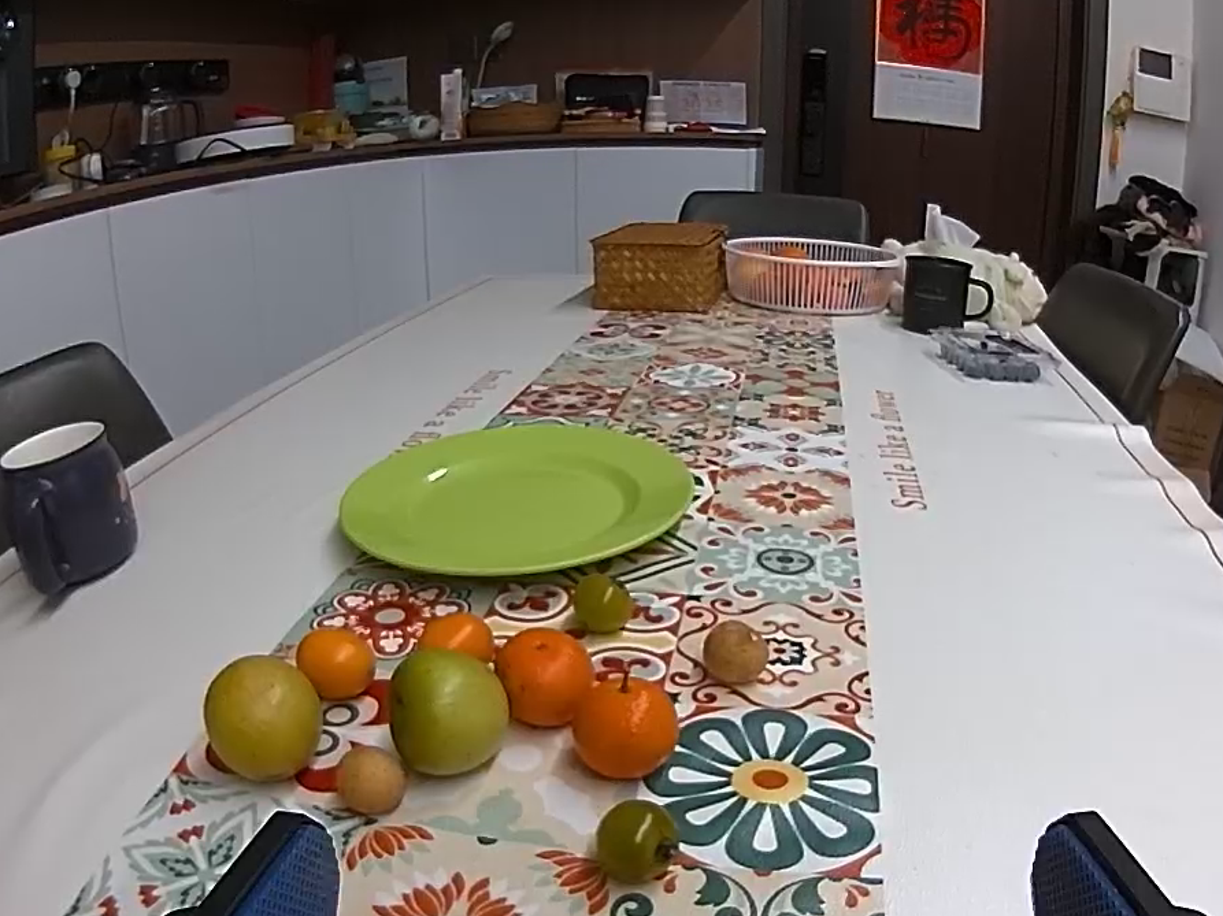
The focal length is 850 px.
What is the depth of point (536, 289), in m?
1.24
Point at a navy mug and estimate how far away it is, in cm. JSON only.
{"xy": [69, 510], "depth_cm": 41.5}
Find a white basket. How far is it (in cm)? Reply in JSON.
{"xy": [799, 275], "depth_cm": 108.0}
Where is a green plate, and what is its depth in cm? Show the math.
Location: (548, 497)
Edge pixels: (340, 521), (691, 482)
Size in pixels = √((691 - 340)² + (521 - 482)²) = 353 px
Physical size ≈ 21.7 cm
Depth = focal length × physical size / size in pixels = 850 × 21.7 / 353 = 52.3 cm
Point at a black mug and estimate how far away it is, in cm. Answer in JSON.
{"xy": [936, 288], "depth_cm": 100.0}
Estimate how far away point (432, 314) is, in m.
1.09
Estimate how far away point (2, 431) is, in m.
0.53
